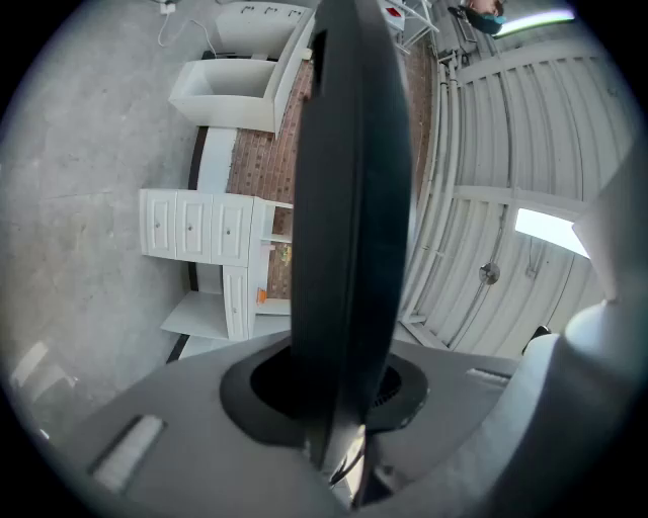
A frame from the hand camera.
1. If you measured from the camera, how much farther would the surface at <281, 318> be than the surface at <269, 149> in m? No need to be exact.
0.6
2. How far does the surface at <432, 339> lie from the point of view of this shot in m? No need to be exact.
1.6
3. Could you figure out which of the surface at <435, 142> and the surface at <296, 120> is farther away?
surface at <435, 142>
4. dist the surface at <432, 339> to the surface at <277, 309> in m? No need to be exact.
1.9
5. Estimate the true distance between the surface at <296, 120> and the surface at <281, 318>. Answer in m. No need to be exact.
2.1
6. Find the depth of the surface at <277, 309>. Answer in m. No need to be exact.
1.4
